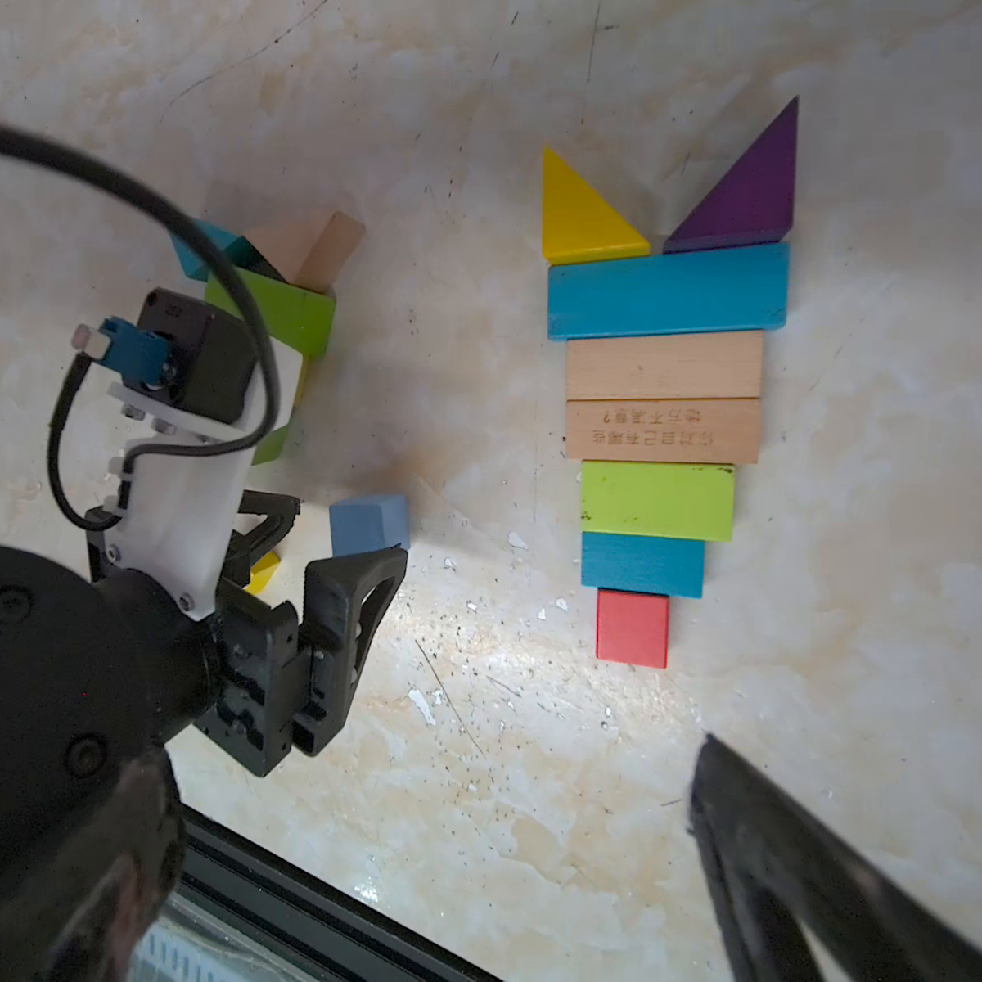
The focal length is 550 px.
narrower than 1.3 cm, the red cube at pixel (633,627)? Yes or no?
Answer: No.
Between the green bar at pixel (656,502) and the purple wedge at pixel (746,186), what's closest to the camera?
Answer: The purple wedge.
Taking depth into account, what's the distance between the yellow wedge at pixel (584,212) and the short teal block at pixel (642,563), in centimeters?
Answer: 13.9 cm.
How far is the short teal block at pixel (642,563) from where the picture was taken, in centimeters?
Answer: 24.2 cm.
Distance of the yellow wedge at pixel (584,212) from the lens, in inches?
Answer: 8.7 in.
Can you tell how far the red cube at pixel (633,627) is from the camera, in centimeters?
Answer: 24.5 cm.
